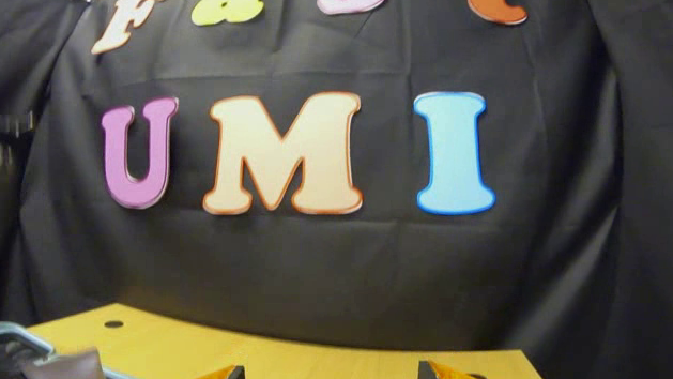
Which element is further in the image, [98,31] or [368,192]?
[98,31]

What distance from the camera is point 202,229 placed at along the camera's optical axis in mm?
785

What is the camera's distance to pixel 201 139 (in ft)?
2.633

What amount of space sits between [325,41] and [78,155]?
0.834 metres

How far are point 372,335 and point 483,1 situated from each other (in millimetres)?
1061

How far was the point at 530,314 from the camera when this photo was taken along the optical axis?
701mm

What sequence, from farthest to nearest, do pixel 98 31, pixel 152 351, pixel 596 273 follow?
pixel 98 31, pixel 596 273, pixel 152 351

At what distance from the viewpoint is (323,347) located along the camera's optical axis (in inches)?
27.93

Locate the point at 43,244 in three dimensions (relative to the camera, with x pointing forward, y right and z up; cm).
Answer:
(83.9, -101.3, -18.5)

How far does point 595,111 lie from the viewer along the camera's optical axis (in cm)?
71.0

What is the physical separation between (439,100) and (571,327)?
2.444ft

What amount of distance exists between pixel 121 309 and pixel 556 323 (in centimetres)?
119.8

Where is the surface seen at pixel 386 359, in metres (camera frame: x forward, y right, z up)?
(0.656, 0.112, -0.417)

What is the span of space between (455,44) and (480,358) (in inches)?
34.02

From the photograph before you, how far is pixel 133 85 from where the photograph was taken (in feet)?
2.793

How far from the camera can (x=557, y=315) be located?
26.82 inches

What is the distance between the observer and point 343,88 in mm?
796

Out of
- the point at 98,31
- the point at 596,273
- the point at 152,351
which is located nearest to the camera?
the point at 152,351

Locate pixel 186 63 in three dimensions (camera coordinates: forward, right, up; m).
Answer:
(0.841, -0.417, 0.411)

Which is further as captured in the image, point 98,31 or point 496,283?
point 98,31

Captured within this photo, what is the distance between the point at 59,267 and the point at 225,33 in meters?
0.992

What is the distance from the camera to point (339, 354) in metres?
0.673
